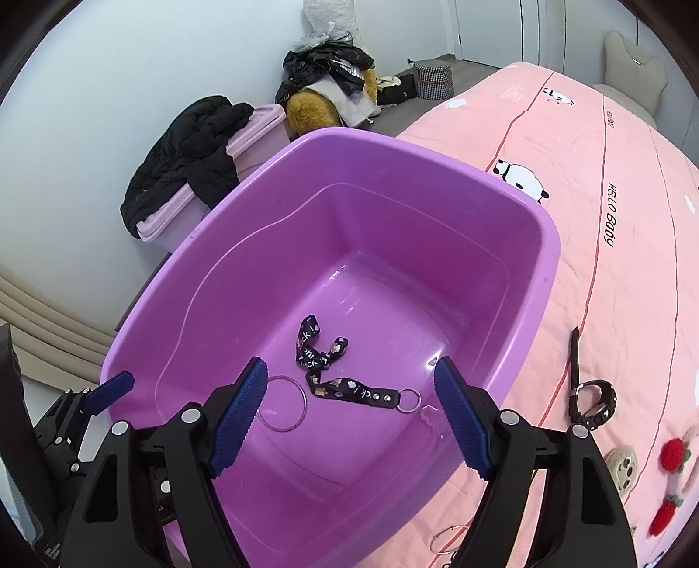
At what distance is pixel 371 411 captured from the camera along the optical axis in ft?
0.954

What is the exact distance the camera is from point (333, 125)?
1191 millimetres

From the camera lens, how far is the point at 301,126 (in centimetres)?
120.1

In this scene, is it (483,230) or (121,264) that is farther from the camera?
(121,264)

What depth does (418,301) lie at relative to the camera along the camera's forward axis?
1.096 ft

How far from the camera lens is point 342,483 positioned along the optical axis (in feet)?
0.858

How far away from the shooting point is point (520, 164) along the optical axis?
15.47 inches

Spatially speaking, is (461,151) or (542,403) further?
(461,151)

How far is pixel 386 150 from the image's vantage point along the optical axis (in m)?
0.209

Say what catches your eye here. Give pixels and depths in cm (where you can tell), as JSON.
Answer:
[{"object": "ring", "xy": [302, 408]}, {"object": "strap", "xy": [345, 387], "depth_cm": 28.9}, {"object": "purple tub", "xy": [541, 244], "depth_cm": 14.3}]

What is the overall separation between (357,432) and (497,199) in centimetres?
27.5

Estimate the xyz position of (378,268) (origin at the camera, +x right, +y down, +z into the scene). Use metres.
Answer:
(0.036, -0.040, 0.361)

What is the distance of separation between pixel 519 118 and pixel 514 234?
0.561 metres

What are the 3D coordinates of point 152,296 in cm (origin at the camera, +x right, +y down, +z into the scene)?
(-17.5, -0.2, 18.9)

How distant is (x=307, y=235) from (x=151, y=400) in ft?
0.851

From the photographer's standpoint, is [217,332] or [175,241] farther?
[175,241]

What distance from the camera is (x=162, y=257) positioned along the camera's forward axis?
122.2 centimetres

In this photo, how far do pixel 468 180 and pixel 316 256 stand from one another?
21.2 cm
